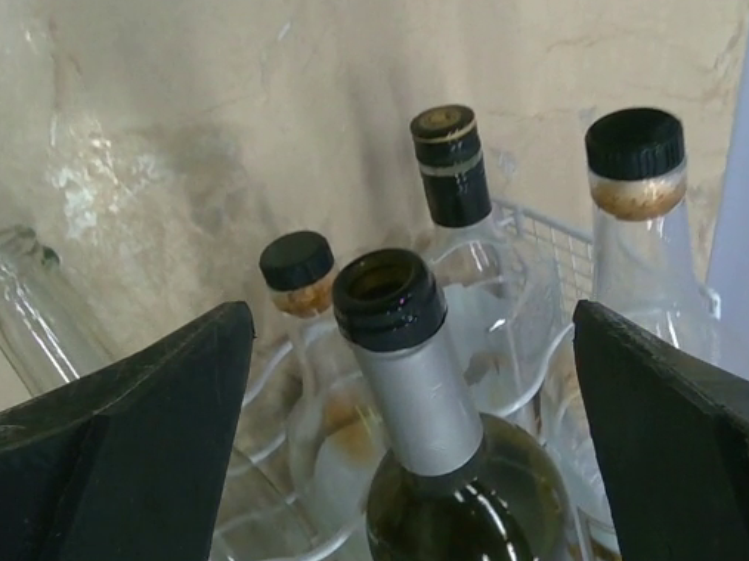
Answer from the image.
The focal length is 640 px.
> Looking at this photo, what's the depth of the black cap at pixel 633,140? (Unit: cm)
18.7
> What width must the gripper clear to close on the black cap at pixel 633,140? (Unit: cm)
2.8
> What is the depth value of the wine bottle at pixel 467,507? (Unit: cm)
20.5
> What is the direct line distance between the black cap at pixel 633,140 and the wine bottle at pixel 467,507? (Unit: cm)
12.5
